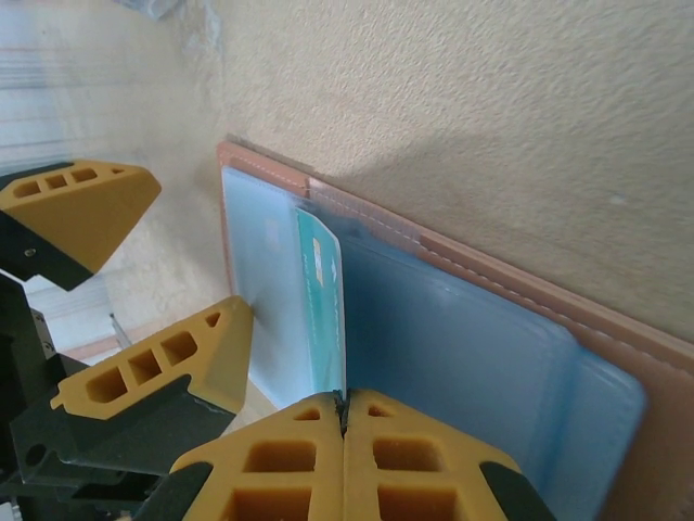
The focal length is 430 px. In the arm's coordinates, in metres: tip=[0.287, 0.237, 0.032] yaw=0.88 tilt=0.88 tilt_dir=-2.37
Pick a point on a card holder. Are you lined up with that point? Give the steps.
Card holder: at (437, 342)
Going straight down, the gripper lands at: (403, 380)
Error right in the image ≈ 0.009 m
Error up in the image ≈ 0.015 m
Image right, in the arm's axes = (cos(yaw), sin(yaw)) = (cos(0.88), sin(0.88)) = (0.637, 0.771)
Image up, in the arm's axes = (-sin(yaw), cos(yaw)) = (-0.771, 0.637)
Move = error right × image right + error up × image up = 0.009 × (0.637, 0.771) + 0.015 × (-0.771, 0.637) = (-0.006, 0.016) m
Target = tip + move = (0.287, 0.237) + (-0.006, 0.016) = (0.281, 0.253) m
Length of the move = √((-0.006)² + 0.016²) = 0.017 m
Lined up (within 0.02 m)? 0.017 < 0.02, so yes
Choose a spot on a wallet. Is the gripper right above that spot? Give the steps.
Wallet: at (364, 299)
Going straight down, the gripper lands at: (403, 380)
Error right in the image ≈ -0.015 m
Error up in the image ≈ 0.016 m
Image right, in the arm's axes = (cos(yaw), sin(yaw)) = (cos(0.88), sin(0.88)) = (0.637, 0.771)
Image up, in the arm's axes = (-sin(yaw), cos(yaw)) = (-0.771, 0.637)
Move = error right × image right + error up × image up = -0.015 × (0.637, 0.771) + 0.016 × (-0.771, 0.637) = (-0.022, -0.001) m
Target = tip + move = (0.287, 0.237) + (-0.022, -0.001) = (0.265, 0.236) m
Length of the move = √((-0.022)² + (-0.001)²) = 0.022 m
Lined up (within 0.02 m)? 0.022 ≥ 0.02, so no
